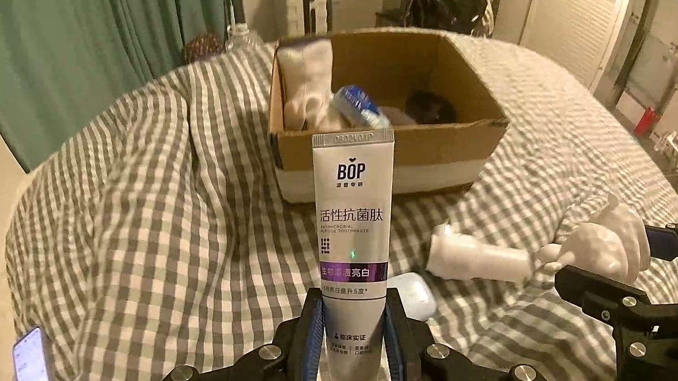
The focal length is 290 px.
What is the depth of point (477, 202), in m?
0.315
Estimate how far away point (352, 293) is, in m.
0.103
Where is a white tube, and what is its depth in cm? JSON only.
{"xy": [352, 169], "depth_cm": 9.4}
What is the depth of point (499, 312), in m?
0.249
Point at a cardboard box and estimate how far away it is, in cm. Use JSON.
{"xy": [445, 156], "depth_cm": 26.5}
